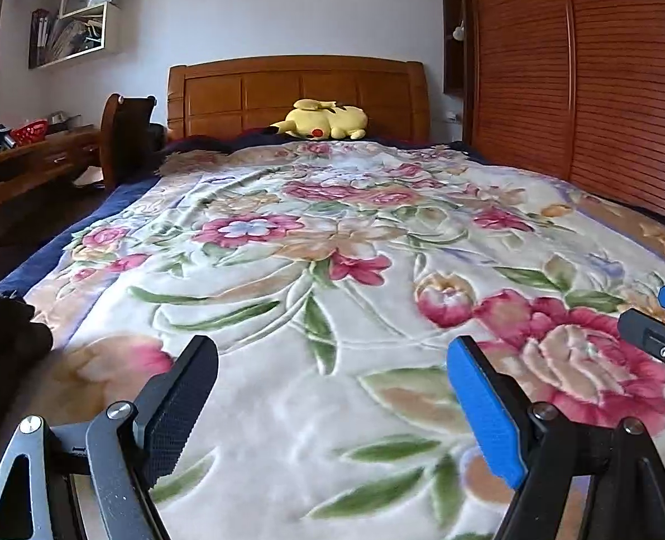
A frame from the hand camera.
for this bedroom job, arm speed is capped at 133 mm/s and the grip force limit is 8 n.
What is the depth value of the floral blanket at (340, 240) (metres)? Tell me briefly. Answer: Around 0.576 m.
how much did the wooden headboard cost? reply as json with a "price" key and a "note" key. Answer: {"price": null, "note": "can't tell the price from a photo"}
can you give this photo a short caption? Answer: gripper view across a flowery bed
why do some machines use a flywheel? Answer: a flywheel stores rotational energy and helps keep the machine's speed steady.
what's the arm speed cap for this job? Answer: the arm speed is capped at 133 mm/s.
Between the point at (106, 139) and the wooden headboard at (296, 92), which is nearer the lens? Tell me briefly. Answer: Going with the point at (106, 139).
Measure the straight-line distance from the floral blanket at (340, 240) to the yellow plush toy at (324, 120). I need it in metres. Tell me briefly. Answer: About 1.129 m, straight-line.
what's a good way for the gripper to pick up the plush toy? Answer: close gently around its soft body and lift slowly, without tugging on the ears.
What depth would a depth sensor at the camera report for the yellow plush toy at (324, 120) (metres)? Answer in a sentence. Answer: It's roughly 1.502 m from the lens.
